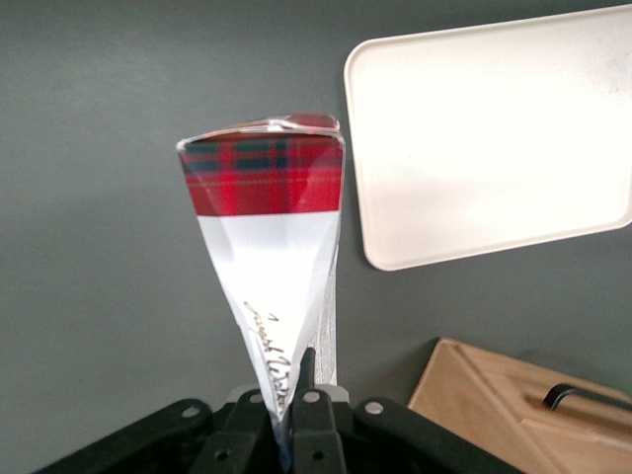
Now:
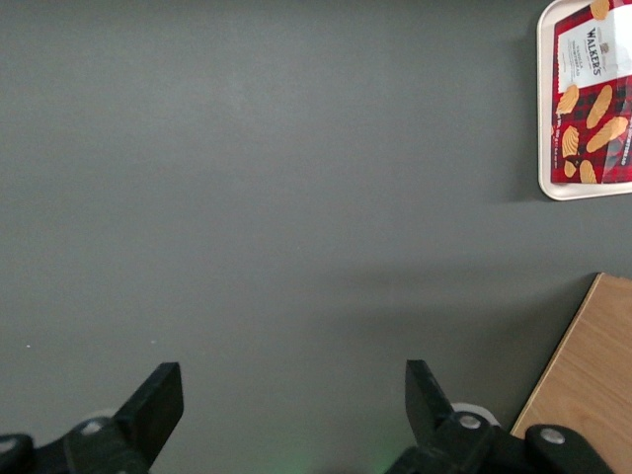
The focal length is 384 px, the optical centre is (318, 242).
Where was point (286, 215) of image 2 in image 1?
[64, 308]
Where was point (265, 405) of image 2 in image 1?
out of view
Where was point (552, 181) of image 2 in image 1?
[379, 249]
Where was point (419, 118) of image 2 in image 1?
hidden
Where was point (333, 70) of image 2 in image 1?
[91, 131]
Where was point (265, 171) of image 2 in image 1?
[23, 259]
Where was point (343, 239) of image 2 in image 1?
[141, 329]
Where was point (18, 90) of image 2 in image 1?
out of view
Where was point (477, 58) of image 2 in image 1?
[277, 112]
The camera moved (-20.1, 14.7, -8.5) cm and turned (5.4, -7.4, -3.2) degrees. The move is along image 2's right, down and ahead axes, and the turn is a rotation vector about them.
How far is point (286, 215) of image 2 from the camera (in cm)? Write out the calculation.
Match in image 1: (64, 308)
Lens distortion: small
Corrected for the turn = (64, 308) rotated by (-5.4, 7.4, 3.2) degrees = (122, 327)
Shift in x = 122 - 286 = -164 px
Pixels from centre = 122 - 318 = -196 px
Depth = (focal length · move right - pixels from centre · move ahead) / shift = (384 · (-20.1) - (-196) · (-8.5)) / (-164) = (-7718.4 - 1666) / (-164) = -9384.4 / (-164) = 57.2 cm
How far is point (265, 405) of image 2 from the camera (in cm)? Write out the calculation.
Match in image 1: out of view, so can't triangulate
Depth ≈ 63.0 cm
